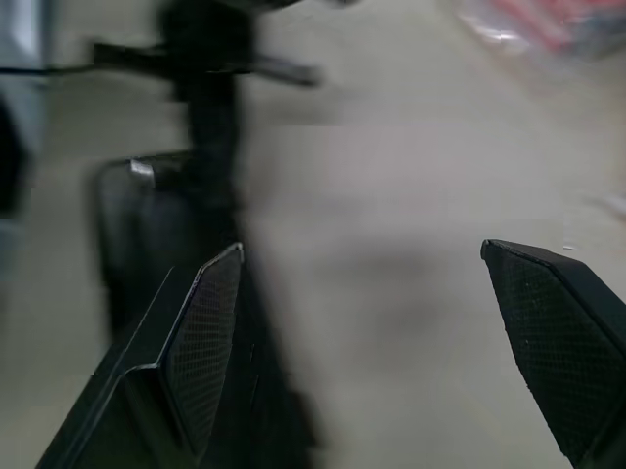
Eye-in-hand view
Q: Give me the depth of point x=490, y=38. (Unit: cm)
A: 39.2 cm.
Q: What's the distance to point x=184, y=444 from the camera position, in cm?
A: It's 6.5 cm away.
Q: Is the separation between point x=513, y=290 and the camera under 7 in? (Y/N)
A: Y
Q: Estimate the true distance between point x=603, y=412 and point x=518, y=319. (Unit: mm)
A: I get 26 mm.
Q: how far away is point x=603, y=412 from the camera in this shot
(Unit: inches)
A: It's roughly 2.4 in from the lens.
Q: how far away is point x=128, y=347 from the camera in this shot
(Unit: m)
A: I'd estimate 0.061 m.
